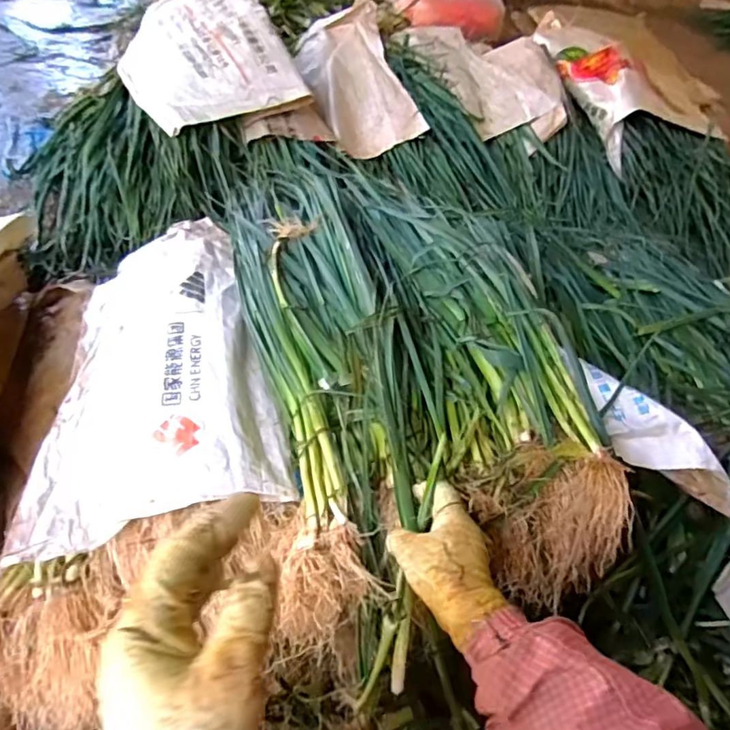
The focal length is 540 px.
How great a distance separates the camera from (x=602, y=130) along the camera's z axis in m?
1.367

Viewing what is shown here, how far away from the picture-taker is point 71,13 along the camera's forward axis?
2032 millimetres

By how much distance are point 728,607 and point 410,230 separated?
0.668m

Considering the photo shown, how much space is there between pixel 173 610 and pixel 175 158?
39.15 inches

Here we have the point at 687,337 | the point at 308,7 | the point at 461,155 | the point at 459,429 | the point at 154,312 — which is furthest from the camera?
the point at 308,7

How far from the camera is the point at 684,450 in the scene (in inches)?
23.50

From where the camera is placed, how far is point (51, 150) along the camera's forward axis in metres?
1.298

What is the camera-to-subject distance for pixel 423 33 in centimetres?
150.2

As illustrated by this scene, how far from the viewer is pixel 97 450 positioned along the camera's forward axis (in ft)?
1.962

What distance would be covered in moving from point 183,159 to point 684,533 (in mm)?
1054

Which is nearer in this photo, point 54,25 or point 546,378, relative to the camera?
point 546,378

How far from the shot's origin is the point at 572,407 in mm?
607

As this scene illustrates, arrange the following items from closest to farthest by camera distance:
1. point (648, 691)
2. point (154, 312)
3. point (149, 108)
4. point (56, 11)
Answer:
point (648, 691)
point (154, 312)
point (149, 108)
point (56, 11)

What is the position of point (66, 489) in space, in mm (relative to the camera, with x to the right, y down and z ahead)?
(-316, 132, 576)

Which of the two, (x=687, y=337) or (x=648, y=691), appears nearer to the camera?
(x=648, y=691)

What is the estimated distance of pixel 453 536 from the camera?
42.8 cm

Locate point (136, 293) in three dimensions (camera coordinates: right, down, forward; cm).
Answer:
(-33.3, -10.3, 79.6)

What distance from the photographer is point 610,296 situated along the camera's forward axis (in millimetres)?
1004

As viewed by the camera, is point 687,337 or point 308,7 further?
point 308,7

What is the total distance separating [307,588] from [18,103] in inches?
69.47

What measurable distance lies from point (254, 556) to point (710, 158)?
1.441 meters

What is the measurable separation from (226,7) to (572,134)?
33.49 inches

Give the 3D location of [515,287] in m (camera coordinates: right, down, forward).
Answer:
(0.194, -0.100, 0.698)
